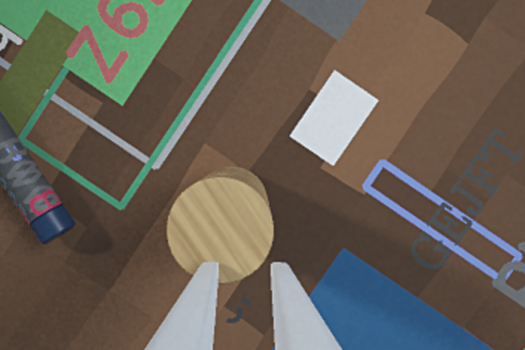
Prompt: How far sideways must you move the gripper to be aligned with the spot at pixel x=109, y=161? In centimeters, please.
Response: It comes to 6.7 cm left.

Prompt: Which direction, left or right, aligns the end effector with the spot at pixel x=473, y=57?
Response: My answer: right.

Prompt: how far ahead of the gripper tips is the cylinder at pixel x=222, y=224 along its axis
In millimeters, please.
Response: Roughly 6 mm.

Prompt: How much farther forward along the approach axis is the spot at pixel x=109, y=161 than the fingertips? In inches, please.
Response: 3.7 in from the fingertips.

